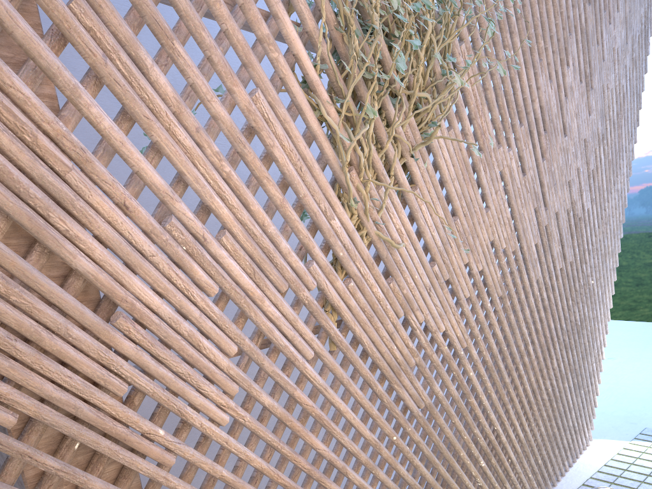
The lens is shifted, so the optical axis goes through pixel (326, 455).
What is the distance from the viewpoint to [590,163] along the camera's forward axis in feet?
10.6

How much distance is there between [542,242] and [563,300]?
61 cm

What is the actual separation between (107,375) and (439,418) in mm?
1548

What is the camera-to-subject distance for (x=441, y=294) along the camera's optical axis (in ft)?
6.81

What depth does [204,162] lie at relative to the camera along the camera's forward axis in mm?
1126

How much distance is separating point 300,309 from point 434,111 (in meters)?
0.88

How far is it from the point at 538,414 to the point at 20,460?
336 centimetres

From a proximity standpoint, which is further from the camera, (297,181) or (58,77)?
(297,181)

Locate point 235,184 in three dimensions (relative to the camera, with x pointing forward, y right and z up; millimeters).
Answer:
(1207, -208, 623)

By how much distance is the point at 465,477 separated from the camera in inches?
105

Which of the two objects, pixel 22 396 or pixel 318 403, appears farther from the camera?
pixel 318 403

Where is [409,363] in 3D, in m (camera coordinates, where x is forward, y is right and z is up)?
(2.00, 0.32, 0.35)

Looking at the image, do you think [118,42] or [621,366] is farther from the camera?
[621,366]

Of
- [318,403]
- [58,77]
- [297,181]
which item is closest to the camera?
[58,77]

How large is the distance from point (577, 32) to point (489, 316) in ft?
5.14

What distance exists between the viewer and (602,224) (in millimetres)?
3782

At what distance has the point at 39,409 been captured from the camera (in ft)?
3.15

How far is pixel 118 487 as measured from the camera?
1127 mm

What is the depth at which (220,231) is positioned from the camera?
1.22 meters

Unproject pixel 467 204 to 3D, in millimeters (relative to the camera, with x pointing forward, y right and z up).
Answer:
(2108, 568, 1011)

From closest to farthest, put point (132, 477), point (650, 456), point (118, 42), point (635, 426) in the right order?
point (118, 42), point (132, 477), point (650, 456), point (635, 426)

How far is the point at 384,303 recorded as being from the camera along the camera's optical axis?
1.78m

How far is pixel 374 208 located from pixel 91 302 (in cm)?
95
